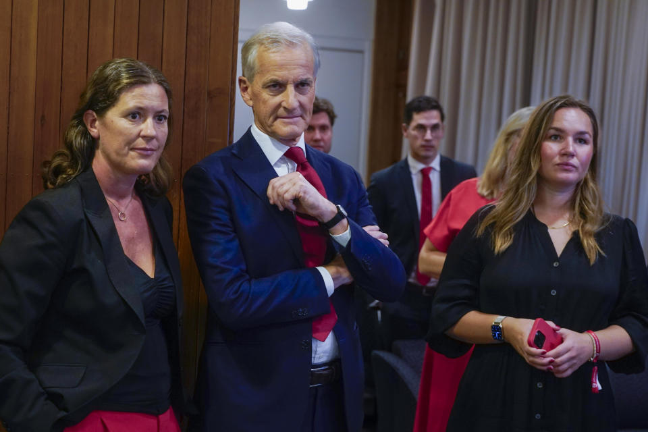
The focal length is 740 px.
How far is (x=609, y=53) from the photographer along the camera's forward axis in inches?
153

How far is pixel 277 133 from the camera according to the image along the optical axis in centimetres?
191

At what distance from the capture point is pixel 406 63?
19.5ft

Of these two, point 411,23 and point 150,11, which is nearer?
point 150,11

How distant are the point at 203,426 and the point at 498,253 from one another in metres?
0.97

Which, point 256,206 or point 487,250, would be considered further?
point 487,250

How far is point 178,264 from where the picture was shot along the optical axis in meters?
1.89

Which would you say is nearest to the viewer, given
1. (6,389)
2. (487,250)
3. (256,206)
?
(6,389)

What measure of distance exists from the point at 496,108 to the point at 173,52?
124 inches

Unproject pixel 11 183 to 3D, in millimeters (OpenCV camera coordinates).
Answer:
(-867, -91, 2045)

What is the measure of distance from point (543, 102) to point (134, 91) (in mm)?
1260

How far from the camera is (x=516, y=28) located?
473cm

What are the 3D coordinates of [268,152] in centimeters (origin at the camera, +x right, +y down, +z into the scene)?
(-14, -17, 194)

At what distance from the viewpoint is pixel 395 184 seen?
4039mm

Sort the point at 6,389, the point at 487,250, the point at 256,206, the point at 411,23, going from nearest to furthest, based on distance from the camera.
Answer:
the point at 6,389
the point at 256,206
the point at 487,250
the point at 411,23

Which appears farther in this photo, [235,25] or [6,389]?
[235,25]

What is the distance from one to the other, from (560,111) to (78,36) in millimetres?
1429

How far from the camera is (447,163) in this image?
4.17m

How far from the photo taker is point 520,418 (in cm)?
212

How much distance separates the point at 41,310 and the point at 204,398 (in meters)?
0.49

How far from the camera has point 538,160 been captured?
2.24 m

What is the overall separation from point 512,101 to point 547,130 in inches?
103

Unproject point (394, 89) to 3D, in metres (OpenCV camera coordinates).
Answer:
(0.58, -1.05, 6.12)
